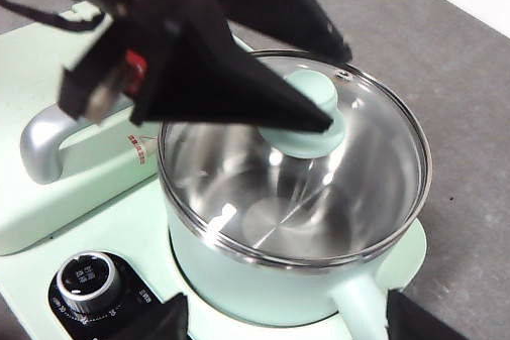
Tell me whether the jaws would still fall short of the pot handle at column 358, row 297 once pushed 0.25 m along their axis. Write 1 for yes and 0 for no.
0
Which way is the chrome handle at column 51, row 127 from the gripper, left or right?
left
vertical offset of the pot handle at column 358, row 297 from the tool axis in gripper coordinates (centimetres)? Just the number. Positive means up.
-6.5
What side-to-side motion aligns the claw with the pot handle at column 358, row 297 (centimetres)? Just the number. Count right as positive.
+3.7
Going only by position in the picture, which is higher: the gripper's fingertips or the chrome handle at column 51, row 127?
the chrome handle at column 51, row 127
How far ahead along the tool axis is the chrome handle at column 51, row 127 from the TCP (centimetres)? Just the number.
16.5
